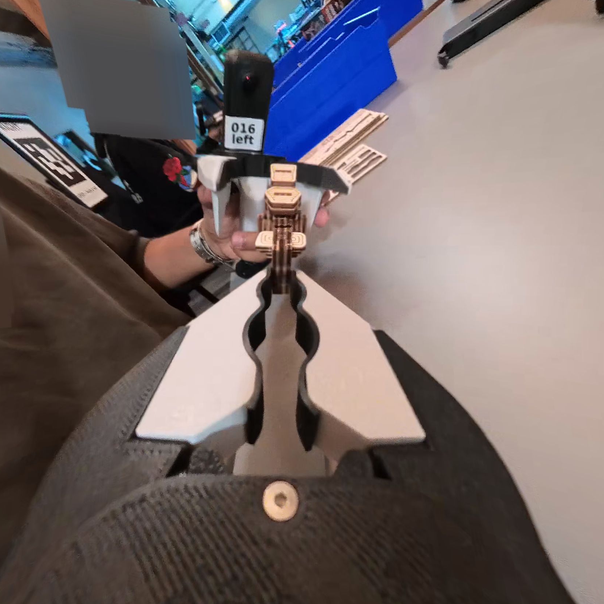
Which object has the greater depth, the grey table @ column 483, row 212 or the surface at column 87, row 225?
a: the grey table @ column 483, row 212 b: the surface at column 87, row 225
b
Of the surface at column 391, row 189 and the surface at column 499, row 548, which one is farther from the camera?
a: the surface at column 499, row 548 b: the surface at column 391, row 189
b
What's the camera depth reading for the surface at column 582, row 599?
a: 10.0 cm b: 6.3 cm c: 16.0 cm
a
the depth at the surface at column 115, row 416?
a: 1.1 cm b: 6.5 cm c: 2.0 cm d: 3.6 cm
b
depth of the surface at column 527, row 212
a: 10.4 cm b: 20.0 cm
b
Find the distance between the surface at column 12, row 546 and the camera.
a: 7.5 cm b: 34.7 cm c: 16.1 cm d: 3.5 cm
c
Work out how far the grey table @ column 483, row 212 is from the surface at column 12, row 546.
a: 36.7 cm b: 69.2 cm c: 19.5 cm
a
